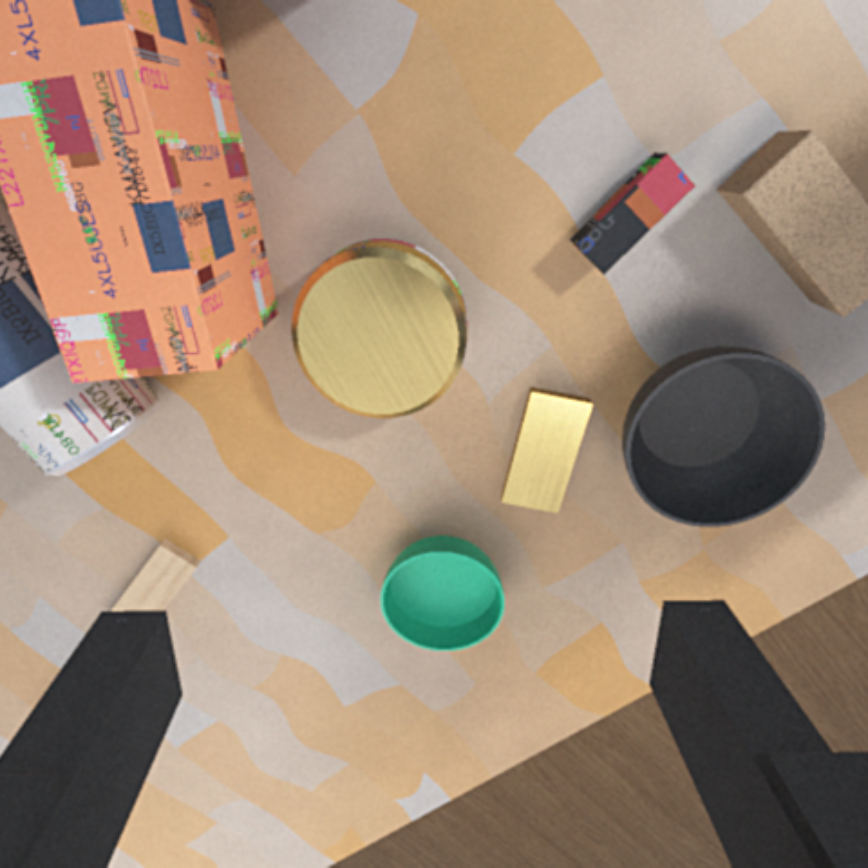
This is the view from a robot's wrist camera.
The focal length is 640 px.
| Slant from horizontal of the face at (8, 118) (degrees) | 0 |
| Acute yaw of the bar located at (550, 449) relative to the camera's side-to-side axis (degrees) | 79 |
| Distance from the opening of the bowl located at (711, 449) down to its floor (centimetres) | 3.8 |
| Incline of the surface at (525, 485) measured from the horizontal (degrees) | 0 |
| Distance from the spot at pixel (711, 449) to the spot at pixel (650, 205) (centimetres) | 14.1 |
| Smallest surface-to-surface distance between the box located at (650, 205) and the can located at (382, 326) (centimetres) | 5.8 |
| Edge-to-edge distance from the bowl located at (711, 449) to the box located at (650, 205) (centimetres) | 5.4 |
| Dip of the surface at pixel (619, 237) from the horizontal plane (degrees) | 0 |
